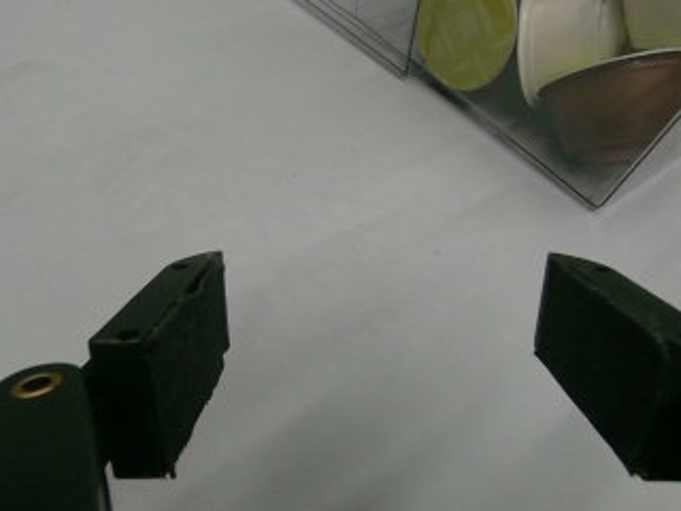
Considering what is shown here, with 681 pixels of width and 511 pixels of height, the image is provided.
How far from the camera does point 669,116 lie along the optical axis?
0.228m

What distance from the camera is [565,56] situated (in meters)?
0.247

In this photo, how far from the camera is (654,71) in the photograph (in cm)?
22.0

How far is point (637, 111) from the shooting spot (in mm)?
234

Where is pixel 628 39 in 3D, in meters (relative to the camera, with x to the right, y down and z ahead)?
(0.144, -0.108, 0.229)

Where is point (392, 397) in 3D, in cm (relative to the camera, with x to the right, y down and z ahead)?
(2.2, 5.9, 19.3)

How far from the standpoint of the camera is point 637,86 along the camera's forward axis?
0.227m

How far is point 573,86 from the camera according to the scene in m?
0.247

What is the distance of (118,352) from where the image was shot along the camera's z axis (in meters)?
0.068

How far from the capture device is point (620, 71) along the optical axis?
228mm

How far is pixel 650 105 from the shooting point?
22.9 cm
